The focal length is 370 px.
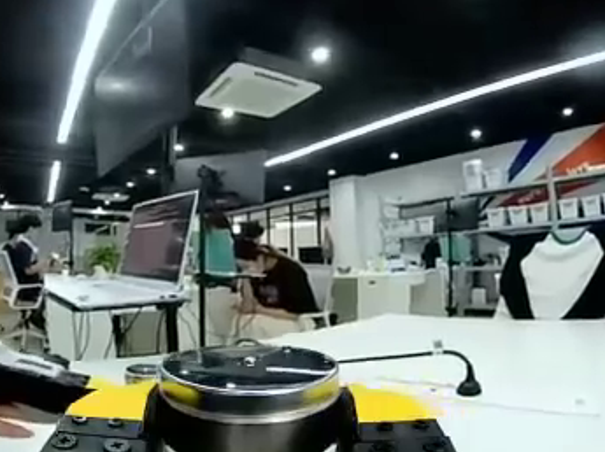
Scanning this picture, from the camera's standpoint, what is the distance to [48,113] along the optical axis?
364.3 centimetres

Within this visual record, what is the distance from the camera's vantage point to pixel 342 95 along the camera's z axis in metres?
4.17

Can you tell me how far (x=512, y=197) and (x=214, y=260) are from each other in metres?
4.46

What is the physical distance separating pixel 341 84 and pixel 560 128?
131.00 inches

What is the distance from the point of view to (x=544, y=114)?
4.42m

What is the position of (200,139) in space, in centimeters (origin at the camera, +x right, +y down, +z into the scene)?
(-142.1, -123.6, 499.9)

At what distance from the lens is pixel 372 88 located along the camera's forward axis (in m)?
4.03

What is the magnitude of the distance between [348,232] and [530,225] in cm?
280.9

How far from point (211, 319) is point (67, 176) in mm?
4382

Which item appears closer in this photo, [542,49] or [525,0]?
[525,0]

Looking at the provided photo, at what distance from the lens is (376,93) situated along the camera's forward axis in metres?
4.13

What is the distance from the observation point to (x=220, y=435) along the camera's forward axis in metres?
0.08

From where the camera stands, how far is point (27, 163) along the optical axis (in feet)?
15.23

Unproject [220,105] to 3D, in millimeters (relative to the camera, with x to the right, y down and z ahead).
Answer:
(-841, -1262, 3663)

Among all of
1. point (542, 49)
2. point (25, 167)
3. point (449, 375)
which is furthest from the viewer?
point (25, 167)

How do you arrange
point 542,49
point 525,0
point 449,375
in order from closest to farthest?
point 449,375, point 525,0, point 542,49

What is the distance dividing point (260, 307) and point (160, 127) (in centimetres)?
174.0

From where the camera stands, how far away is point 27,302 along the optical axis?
2745 millimetres

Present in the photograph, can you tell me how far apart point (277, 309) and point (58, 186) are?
475.2 cm

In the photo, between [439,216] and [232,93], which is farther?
[439,216]

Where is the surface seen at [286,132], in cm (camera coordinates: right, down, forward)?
(-20.7, -132.8, 513.2)

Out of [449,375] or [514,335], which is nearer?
[449,375]

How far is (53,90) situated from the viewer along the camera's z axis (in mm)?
3196
